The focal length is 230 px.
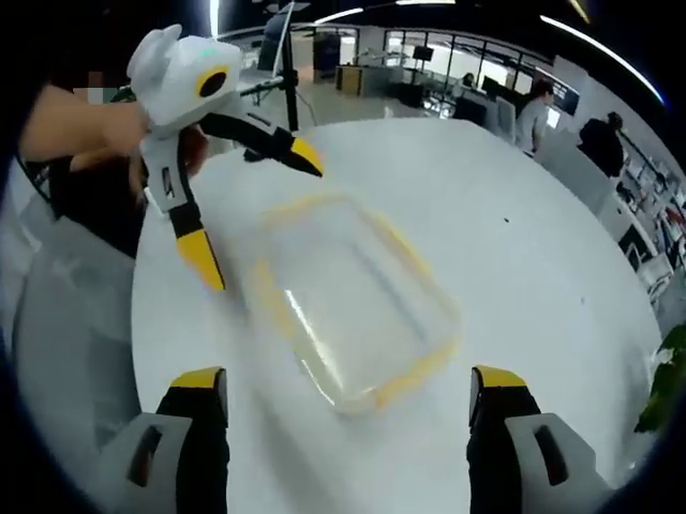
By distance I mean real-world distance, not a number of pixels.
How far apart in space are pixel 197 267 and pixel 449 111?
15.730 feet

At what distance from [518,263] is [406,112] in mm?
3997

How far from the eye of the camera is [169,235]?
281mm

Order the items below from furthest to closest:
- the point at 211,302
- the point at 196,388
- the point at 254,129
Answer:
the point at 211,302, the point at 254,129, the point at 196,388

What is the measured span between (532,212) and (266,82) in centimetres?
71.5

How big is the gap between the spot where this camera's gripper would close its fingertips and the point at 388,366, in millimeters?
75

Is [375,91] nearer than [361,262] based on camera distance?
No

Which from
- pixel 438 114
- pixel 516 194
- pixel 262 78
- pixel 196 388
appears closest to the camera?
pixel 196 388

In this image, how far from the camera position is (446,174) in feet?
1.328

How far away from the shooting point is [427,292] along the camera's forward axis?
0.235m

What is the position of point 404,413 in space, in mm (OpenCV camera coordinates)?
(50, 130, 159)

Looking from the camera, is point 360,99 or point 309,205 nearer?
point 309,205

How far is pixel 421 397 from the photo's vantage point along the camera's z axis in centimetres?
16.8

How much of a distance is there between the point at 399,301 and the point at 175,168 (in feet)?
0.774

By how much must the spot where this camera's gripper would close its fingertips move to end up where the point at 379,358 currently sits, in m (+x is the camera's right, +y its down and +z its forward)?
(0.019, 0.031, 0.064)

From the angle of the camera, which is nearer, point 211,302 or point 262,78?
point 211,302

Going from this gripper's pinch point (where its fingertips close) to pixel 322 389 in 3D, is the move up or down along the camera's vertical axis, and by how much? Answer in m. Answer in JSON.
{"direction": "down", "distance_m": 0.054}

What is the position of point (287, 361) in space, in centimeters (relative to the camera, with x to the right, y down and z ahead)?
(-5.4, 8.9, 18.6)

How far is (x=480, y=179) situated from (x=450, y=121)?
20.51 inches

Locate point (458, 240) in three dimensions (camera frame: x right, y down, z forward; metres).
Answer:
(0.155, -0.032, 0.288)

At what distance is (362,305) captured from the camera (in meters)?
0.225

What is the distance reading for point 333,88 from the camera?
4242 millimetres

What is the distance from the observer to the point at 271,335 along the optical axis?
7.90 inches

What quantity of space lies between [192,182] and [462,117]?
4097 mm

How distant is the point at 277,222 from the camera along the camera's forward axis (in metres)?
0.295

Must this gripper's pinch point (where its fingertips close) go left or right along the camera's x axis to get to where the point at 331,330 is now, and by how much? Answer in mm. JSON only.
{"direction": "left", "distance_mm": 26}

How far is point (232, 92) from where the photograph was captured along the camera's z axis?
0.124 m
